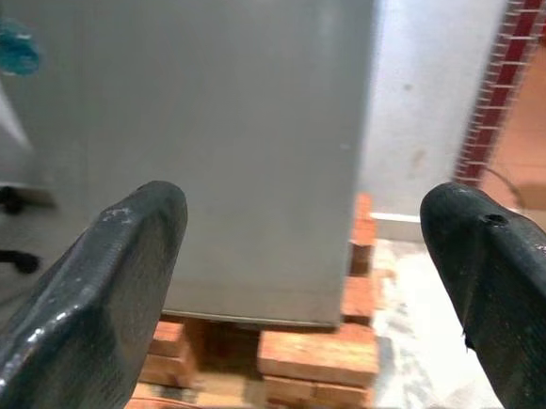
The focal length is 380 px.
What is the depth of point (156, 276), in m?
0.08
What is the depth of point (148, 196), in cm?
8.2
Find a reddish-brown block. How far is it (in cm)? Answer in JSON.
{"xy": [341, 356], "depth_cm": 68.5}
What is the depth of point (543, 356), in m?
0.06
